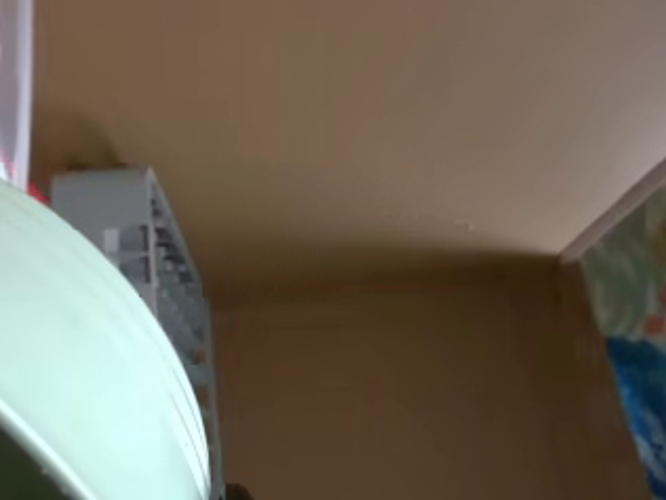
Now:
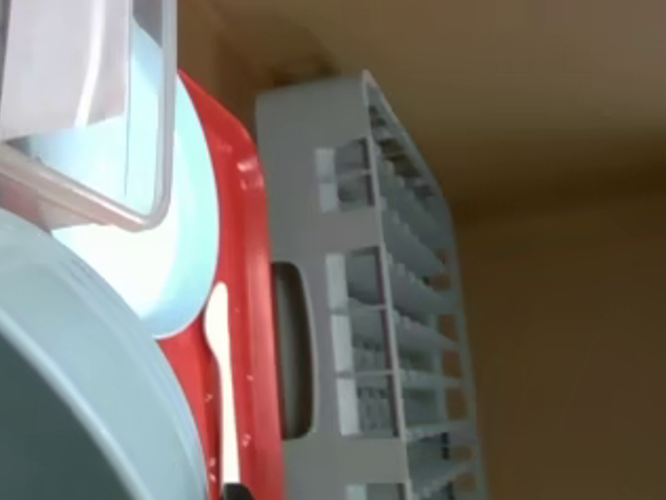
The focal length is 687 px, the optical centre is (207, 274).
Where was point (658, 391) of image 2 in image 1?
[362, 456]
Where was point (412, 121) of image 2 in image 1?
[182, 215]
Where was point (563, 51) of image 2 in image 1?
[302, 174]
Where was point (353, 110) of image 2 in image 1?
[136, 200]
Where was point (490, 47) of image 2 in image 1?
[248, 162]
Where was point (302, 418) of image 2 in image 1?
hidden
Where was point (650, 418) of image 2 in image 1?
[356, 480]
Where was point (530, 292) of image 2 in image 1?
[268, 370]
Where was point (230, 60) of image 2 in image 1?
[33, 142]
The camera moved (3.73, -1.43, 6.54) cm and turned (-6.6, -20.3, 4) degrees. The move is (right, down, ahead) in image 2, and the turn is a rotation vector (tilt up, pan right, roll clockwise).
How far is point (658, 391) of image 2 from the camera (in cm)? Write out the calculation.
Same point in image 1: (362, 456)
Lens distortion: small
Without the rotation = (362, 456) rotated by (6.6, 20.3, -4) degrees = (657, 373)
Parallax in y = 373 - 391 = -18 px
Pixels from centre = 373 - 274 = 99 px
Depth = (focal length * move down - pixels from centre * move ahead) / parallax = (687 * (-1.43) - 99 * 6.54) / (-18) = (-982.41 - 647.46) / (-18) = -1629.87 / (-18) = 90.5 cm
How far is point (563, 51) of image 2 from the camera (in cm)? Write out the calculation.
Same point in image 1: (302, 174)
Lens distortion: small
Without the rotation = (302, 174) rotated by (6.6, 20.3, -4) degrees = (570, 56)
Parallax in x = 570 - 563 = 7 px, too small to triangulate
Depth by eye: about 66.6 cm
